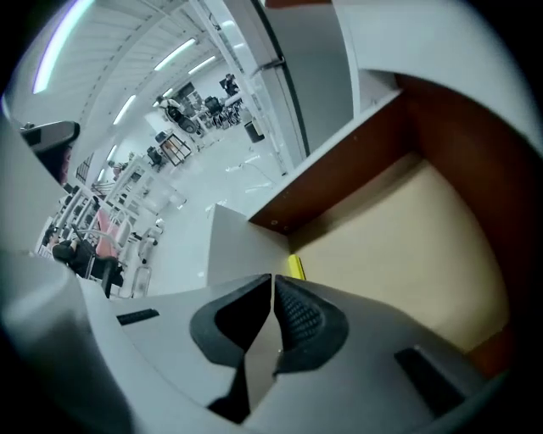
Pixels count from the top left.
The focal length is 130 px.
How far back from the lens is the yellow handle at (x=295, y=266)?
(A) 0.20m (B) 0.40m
A
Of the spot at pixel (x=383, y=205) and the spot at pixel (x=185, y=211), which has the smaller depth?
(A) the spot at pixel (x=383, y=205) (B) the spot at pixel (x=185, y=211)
A
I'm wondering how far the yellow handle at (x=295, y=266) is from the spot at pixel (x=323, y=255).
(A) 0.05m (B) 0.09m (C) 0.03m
A
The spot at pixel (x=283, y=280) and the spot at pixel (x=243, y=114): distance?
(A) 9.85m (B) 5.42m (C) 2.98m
C
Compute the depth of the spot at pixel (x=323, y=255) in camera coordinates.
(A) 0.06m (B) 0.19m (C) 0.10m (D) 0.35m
B
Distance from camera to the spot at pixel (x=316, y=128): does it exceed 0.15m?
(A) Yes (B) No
A
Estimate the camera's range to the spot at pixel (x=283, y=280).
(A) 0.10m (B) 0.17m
A
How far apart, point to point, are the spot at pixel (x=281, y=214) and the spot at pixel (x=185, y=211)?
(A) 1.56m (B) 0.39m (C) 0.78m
A
